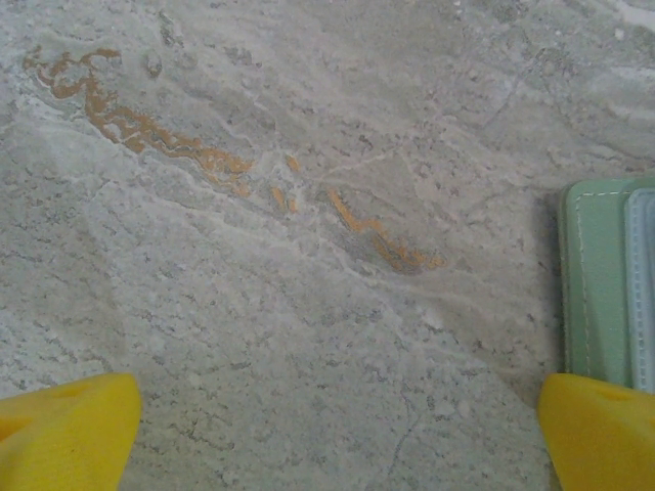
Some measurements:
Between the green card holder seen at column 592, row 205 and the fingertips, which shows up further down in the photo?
the fingertips

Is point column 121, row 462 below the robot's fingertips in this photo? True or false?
true

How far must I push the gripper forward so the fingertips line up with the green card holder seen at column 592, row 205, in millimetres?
17 mm

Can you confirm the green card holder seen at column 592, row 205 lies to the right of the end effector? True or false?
true

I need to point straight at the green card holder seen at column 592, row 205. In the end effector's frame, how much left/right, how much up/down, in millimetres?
right by 57 mm / up by 41 mm

